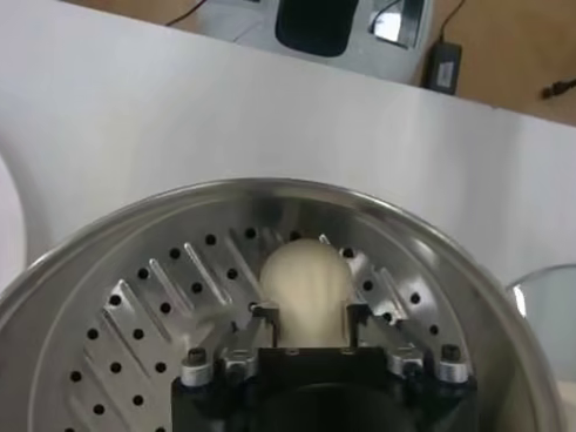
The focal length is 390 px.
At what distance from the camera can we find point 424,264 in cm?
23.1

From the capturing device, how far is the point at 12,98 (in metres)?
0.36

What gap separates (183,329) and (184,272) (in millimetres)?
36

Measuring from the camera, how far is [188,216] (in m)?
0.23

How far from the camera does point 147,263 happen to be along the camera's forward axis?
0.772ft

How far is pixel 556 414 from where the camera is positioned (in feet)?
0.57

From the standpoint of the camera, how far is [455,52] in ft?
3.75

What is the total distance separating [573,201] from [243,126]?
37.0 centimetres

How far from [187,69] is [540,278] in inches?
17.01

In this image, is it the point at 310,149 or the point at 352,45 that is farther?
the point at 352,45

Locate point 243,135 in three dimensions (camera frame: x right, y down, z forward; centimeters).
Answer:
(-4.4, -7.9, 38.5)

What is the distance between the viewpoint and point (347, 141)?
1.300 ft

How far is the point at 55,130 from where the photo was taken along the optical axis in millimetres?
368

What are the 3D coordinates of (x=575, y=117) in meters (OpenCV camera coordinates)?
(0.929, -0.316, 1.231)

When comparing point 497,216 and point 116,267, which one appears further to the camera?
point 497,216

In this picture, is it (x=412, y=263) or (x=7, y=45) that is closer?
(x=412, y=263)

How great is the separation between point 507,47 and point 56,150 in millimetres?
1316
